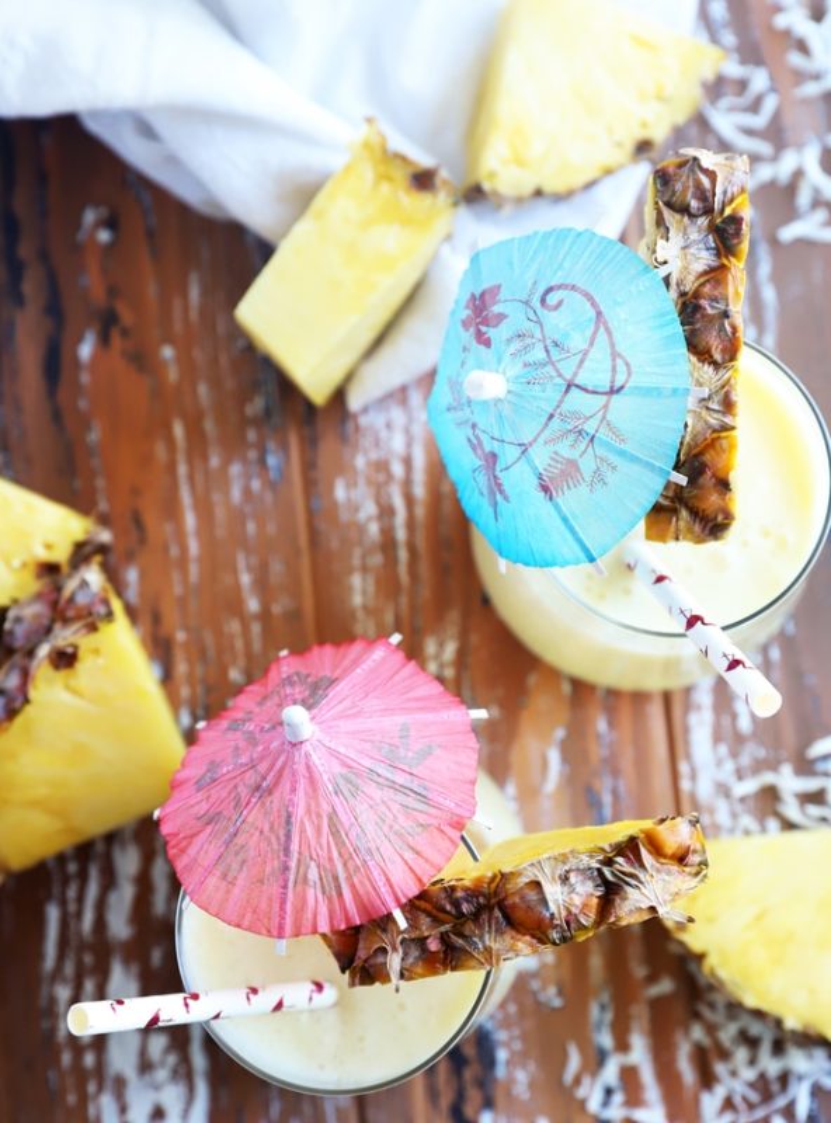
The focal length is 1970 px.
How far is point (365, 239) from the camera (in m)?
0.62
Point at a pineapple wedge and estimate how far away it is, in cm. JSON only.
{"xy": [531, 900], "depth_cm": 51.2}
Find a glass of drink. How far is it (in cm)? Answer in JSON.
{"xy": [358, 1015], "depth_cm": 56.4}
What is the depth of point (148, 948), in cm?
63.7
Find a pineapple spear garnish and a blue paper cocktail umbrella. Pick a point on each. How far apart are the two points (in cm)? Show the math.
Pineapple spear garnish: at (708, 323), depth ≈ 52.6 cm
Blue paper cocktail umbrella: at (560, 395), depth ≈ 51.5 cm
Gap across the image ≈ 4.5 cm
Depth gap = 52.6 - 51.5 = 1.1 cm
Distance = √(gap across the image² + depth gap²) = √(4.5² + 1.1²) = 4.6 cm
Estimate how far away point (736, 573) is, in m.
0.59
